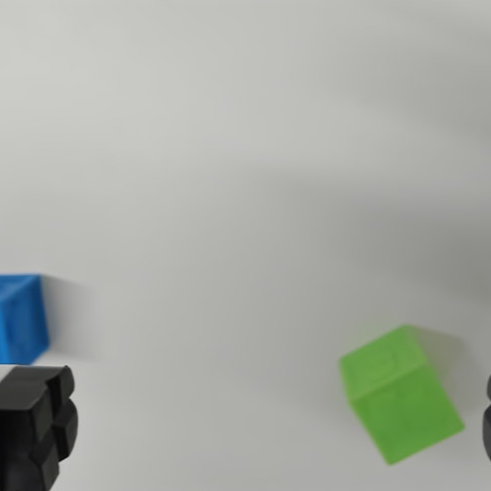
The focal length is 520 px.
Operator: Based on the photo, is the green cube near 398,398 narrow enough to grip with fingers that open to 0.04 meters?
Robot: no
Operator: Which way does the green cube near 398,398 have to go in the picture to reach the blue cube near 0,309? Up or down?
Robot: up
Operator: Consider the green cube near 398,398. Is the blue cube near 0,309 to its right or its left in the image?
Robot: left
